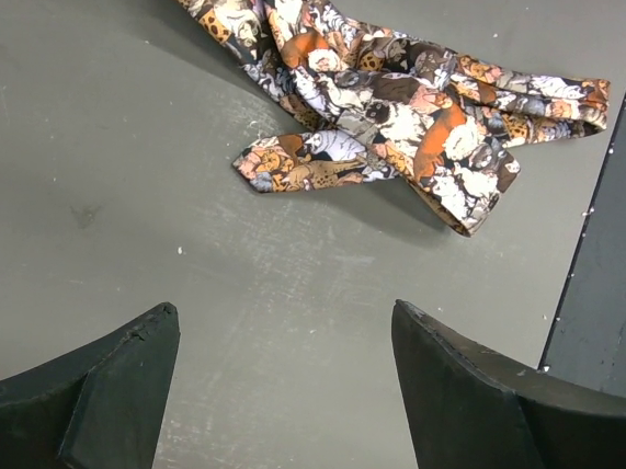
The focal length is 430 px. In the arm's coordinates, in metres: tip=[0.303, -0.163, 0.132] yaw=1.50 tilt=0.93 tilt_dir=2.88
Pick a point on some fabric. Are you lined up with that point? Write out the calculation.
Fabric: at (393, 104)
Going straight down, the gripper lands at: (238, 295)
Gap right in the picture ≈ 0.079 m
Gap up in the picture ≈ 0.106 m
Picture right, in the arm's axes = (cos(yaw), sin(yaw)) = (cos(1.50), sin(1.50)) = (0.071, 0.997)
Picture up, in the arm's axes = (-sin(yaw), cos(yaw)) = (-0.997, 0.071)
Move = gap right × picture right + gap up × picture up = 0.079 × (0.071, 0.997) + 0.106 × (-0.997, 0.071) = (-0.100, 0.086) m
Goal = tip + move = (0.303, -0.163) + (-0.100, 0.086) = (0.203, -0.077) m
Distance to move = √((-0.100)² + 0.086²) = 0.132 m
Lined up (within 0.02 m)? 0.132 ≥ 0.02, so no
